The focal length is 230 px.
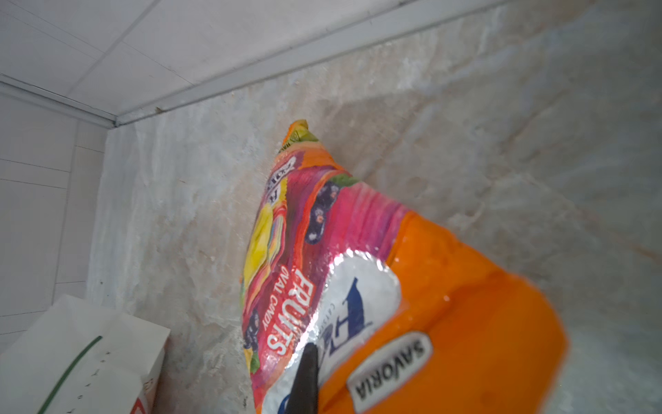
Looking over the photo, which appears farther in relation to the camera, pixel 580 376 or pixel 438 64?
pixel 438 64

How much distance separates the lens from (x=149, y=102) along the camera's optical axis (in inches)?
16.00

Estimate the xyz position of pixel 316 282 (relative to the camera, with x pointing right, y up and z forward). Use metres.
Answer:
(-0.001, -0.024, 0.098)

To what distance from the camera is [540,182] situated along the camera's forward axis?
0.102 m

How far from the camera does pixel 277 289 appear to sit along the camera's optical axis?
0.376ft

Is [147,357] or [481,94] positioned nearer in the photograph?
[481,94]

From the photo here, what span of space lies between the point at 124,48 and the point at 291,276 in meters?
0.357

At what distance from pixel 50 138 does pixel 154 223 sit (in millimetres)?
433

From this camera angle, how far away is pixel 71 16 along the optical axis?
0.242 m

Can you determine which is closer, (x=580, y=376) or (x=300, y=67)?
(x=580, y=376)

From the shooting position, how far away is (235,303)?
219mm

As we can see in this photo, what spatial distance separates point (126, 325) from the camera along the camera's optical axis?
0.266 metres

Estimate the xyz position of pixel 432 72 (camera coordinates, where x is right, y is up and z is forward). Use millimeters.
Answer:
(65, 80, 132)

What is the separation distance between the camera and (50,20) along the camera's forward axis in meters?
0.255

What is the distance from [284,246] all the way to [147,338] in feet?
0.870

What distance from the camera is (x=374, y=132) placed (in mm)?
150

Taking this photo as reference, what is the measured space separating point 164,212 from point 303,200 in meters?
0.298

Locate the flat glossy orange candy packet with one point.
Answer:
[448,305]
